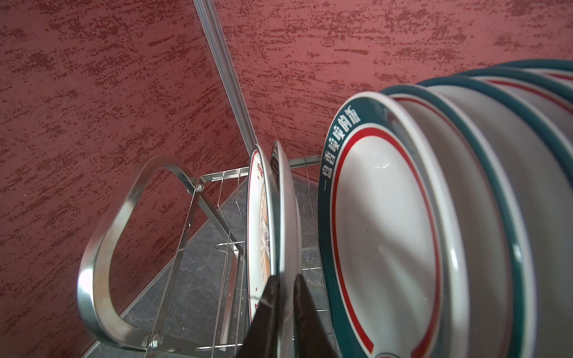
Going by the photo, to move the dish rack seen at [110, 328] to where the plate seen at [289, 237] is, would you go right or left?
right
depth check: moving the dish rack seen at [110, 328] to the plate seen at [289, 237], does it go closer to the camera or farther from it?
closer
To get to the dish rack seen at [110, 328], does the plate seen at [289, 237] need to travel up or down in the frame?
down
